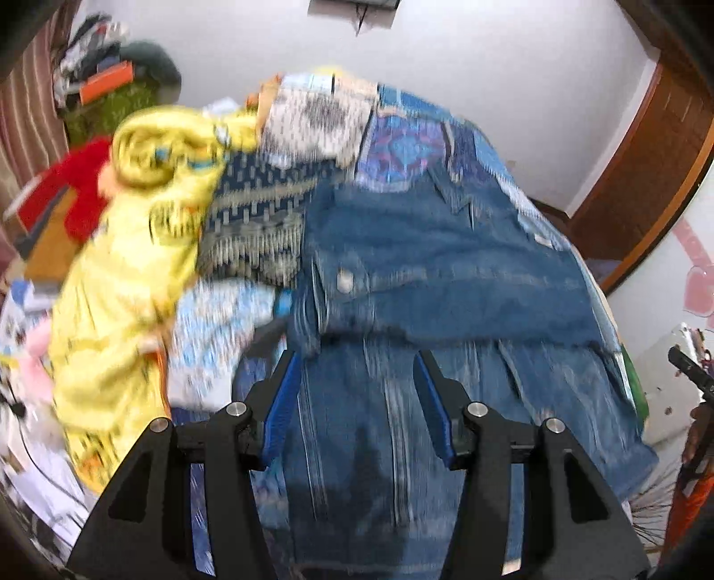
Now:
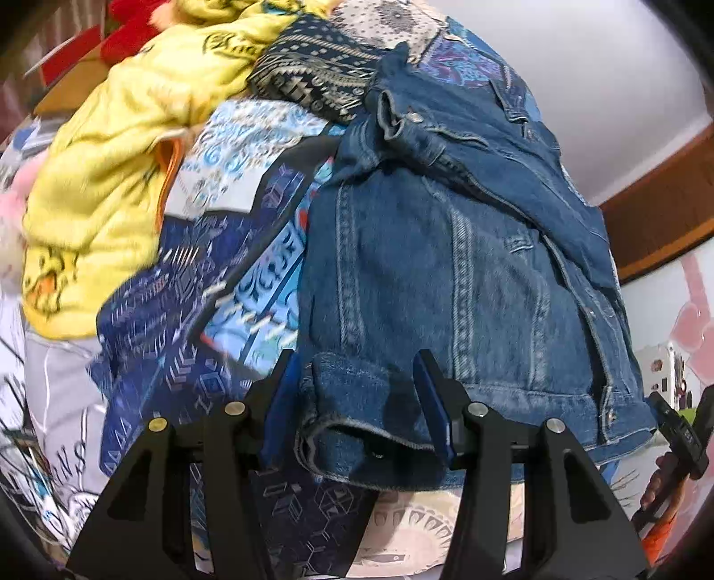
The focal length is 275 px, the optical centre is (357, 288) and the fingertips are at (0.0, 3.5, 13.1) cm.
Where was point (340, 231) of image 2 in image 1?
[302, 416]
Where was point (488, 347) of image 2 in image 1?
[426, 493]
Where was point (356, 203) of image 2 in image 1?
[311, 386]
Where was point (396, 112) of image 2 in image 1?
[325, 284]
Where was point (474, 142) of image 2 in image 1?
[409, 284]
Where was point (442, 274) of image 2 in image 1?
[383, 445]
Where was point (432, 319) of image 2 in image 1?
[377, 483]
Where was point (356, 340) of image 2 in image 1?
[323, 509]
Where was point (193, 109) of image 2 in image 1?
[159, 310]
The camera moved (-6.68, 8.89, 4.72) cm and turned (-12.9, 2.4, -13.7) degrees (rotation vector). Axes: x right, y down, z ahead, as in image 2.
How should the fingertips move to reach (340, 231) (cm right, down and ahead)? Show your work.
Match in image 1: (302, 416)
Lens distortion: too large to triangulate
Depth by eye ≈ 19.1 cm
Right of the camera = (x - centre x) × depth / focal length = (340 - 357) × 19.1 / 275 = -1.2 cm
Down from the camera = (y - centre y) × depth / focal length = (231 - 288) × 19.1 / 275 = -4.0 cm
Offset = (right, down, depth) - fingertips = (-1.2, -4.0, 19.1) - (0.0, 3.5, 13.1) = (-1.2, -7.5, 6.0) cm
Between the fingers? no
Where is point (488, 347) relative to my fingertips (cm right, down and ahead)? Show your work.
Match in image 1: (426, 493)
Lens distortion: too large to triangulate
Depth by eye ≈ 14.5 cm
Right of the camera ≈ 7.7 cm
Down from the camera ≈ 3.5 cm
Offset = (right, down, depth) - fingertips = (7.7, 3.5, 14.5) - (0.0, 3.5, 13.1) = (7.7, 0.0, 1.4) cm
Between the fingers? no
